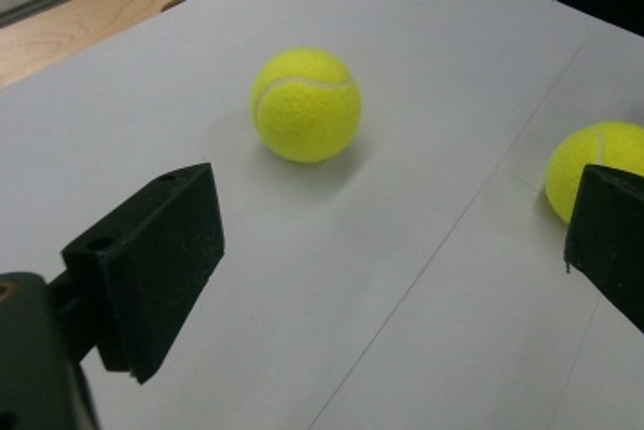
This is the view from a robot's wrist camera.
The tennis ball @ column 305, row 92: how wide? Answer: 6.2 centimetres
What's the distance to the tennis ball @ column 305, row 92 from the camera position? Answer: 20.5 centimetres
